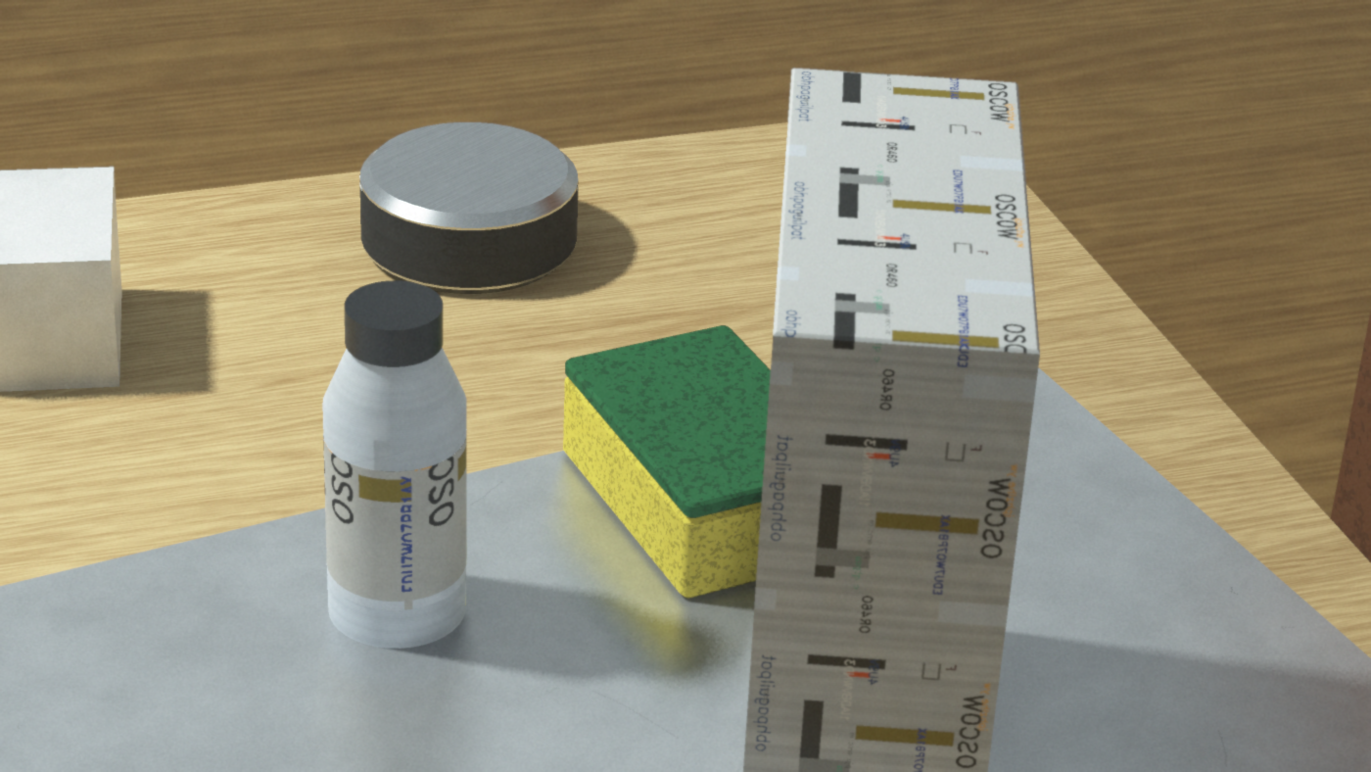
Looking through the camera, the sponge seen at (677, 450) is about 37.5 in away.
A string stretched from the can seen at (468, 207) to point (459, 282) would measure 1.2 in.
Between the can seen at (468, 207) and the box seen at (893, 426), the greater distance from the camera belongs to the can.
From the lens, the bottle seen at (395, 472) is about 34.8 in away.
